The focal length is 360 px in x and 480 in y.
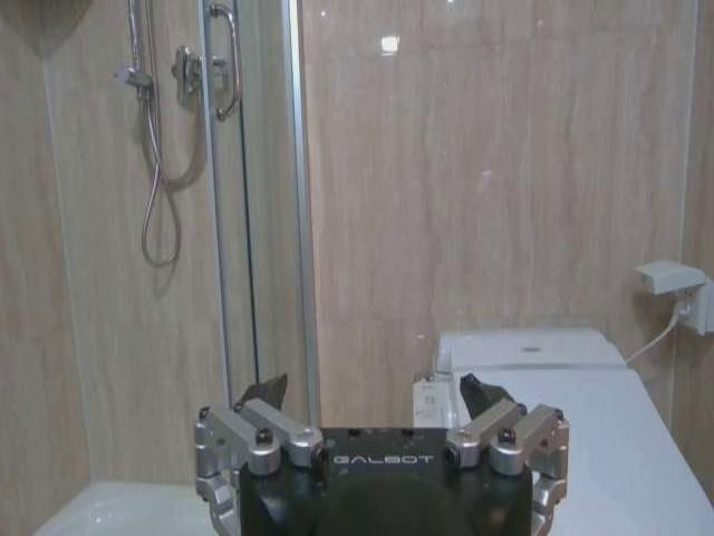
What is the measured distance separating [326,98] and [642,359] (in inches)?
43.55

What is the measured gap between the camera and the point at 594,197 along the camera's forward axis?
103.2 cm

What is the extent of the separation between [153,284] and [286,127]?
1.993ft

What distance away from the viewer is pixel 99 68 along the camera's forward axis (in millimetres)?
1165

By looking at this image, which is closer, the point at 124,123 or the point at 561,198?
the point at 561,198

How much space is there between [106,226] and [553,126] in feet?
4.716

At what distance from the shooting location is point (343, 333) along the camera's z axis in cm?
117.1

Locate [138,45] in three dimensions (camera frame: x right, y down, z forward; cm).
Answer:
(-67.7, -52.2, 109.5)

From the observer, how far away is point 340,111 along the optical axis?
110.6 cm

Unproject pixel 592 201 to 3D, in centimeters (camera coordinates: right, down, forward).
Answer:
(66.7, -15.6, 103.4)

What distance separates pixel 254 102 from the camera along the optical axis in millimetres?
1103

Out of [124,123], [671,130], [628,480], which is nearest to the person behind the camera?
[628,480]

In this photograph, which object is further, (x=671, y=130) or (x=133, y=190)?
(x=133, y=190)

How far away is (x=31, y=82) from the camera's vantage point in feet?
3.752

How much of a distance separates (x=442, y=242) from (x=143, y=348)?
1.044 m

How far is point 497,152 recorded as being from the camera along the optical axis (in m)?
1.049

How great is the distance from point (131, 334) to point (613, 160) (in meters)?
1.578

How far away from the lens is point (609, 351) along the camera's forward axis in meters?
0.831

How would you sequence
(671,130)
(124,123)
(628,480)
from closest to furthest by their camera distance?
(628,480) < (671,130) < (124,123)

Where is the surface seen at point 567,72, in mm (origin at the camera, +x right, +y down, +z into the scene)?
(577, -423, 1005)

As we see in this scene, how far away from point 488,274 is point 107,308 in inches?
50.25

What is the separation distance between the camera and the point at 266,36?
107.0cm
